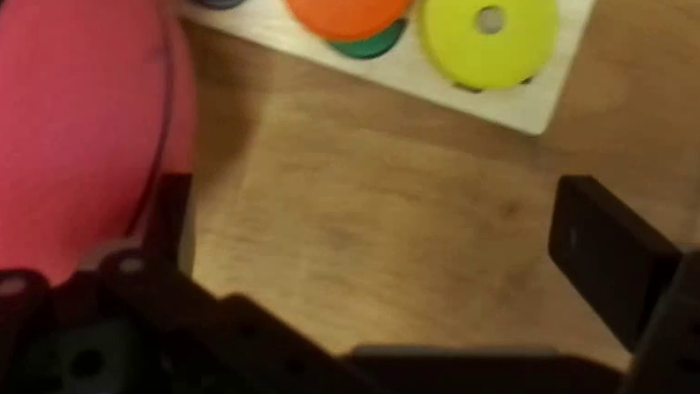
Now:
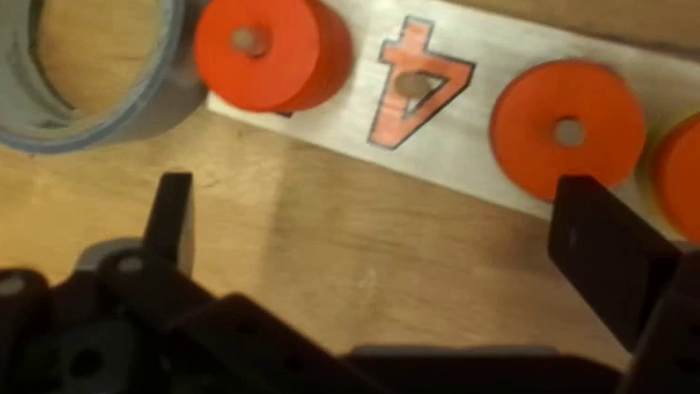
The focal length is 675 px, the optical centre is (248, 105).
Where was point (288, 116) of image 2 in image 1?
out of view
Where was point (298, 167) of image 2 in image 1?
out of view
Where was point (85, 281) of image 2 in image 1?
on the gripper
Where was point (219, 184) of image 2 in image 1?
out of view
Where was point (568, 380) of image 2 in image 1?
on the gripper
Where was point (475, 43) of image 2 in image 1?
out of view
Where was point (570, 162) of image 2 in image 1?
out of view
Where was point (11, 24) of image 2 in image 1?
out of view
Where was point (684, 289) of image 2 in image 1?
on the gripper
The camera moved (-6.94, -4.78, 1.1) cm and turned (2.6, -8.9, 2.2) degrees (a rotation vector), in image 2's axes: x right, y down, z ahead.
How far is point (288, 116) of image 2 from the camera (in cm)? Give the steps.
Same point in image 1: out of view, so can't triangulate
Estimated depth ~ 22.1 cm
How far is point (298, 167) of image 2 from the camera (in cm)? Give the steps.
Same point in image 1: out of view, so can't triangulate
Estimated depth ~ 23.2 cm
